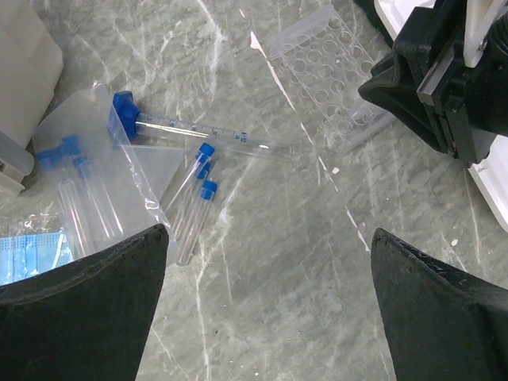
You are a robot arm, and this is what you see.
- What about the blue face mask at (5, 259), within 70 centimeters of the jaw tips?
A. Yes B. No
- A.
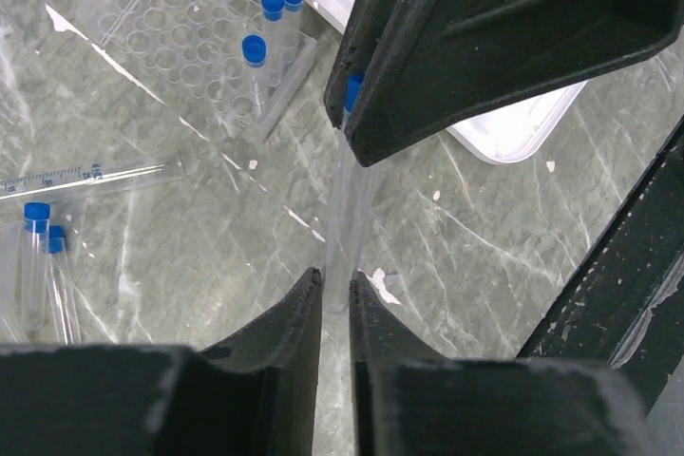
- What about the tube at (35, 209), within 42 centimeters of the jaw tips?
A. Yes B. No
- A.
